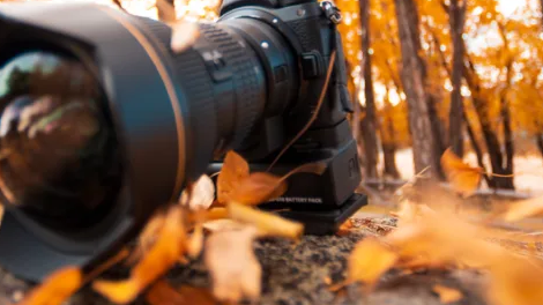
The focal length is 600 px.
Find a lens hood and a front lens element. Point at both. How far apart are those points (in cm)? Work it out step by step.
Lens hood: at (129, 113), depth ≈ 22.9 cm
Front lens element: at (49, 136), depth ≈ 24.6 cm
Difference in the image plane ≈ 3.7 cm
Depth difference = 24.6 − 22.9 = 1.7 cm
Straight-line distance = √(difference in the image plane² + depth difference²) = √(3.7² + 1.7²) = 4.1 cm
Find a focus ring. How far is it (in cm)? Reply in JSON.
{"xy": [192, 98], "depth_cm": 26.9}
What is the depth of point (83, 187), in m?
0.251
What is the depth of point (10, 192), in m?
0.271
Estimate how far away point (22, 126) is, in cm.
24.9
